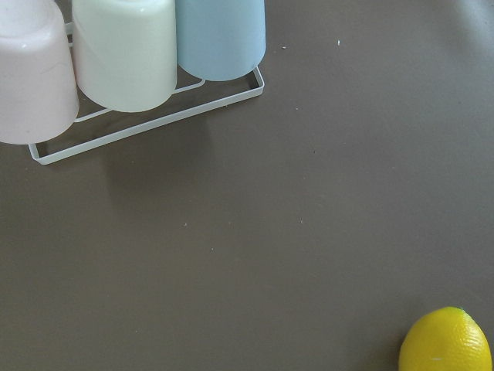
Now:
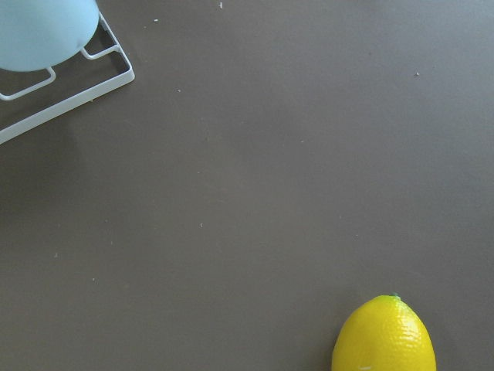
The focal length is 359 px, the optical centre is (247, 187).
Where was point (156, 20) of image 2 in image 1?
[284, 47]
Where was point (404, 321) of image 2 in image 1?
[471, 328]
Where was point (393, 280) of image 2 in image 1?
[456, 298]
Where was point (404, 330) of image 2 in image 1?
[471, 335]
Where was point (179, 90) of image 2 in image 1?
[296, 108]
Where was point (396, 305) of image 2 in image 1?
[463, 316]
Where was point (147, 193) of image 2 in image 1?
[262, 188]
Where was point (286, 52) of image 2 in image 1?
[388, 90]
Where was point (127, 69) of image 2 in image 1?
[259, 85]
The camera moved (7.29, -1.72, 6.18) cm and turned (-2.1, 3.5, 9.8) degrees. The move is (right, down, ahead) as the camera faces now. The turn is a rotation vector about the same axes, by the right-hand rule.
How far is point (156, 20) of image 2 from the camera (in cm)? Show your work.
Match in image 1: (284, 47)
Lens distortion: small
Without the rotation = (284, 47) rotated by (2.1, -3.5, -9.8) degrees = (237, 30)
Disparity in x = 237 - 156 = 81 px
Pixels from centre = 237 - 247 = -10 px
Depth = (focal length * move right - pixels from centre * move ahead) / disparity = (359 * 7.29 - (-10) * 6.18) / 81 = (2617.11 - (-61.8)) / 81 = 2678.91 / 81 = 33.1 cm
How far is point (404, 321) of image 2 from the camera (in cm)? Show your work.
Match in image 1: (471, 328)
Lens distortion: small
Without the rotation = (471, 328) rotated by (2.1, -3.5, -9.8) degrees = (458, 272)
Disparity in x = 458 - 404 = 54 px
Pixels from centre = 458 - 247 = 211 px
Depth = (focal length * move right - pixels from centre * move ahead) / disparity = (359 * 7.29 - 211 * 6.18) / 54 = (2617.11 - 1303.98) / 54 = 1313.13 / 54 = 24.3 cm
